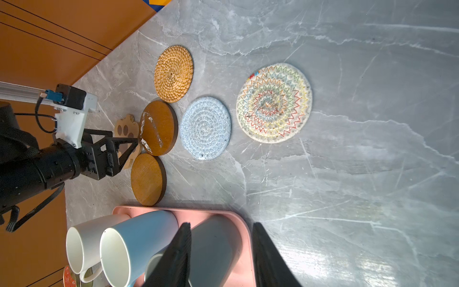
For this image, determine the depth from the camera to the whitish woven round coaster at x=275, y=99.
Around 226 mm.
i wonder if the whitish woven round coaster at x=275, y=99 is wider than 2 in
yep
